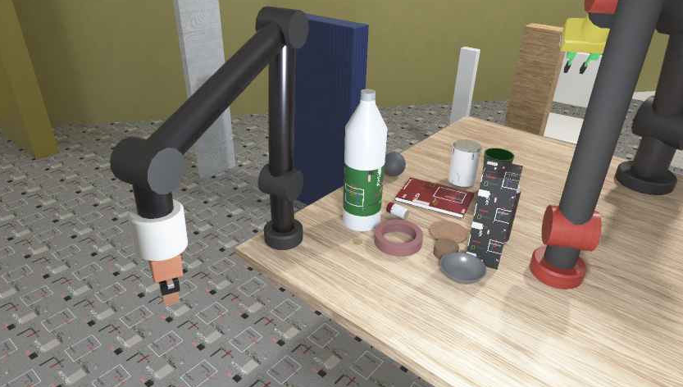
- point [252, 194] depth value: 289.8 centimetres
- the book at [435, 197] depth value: 117.0 centimetres
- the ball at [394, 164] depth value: 123.9 centimetres
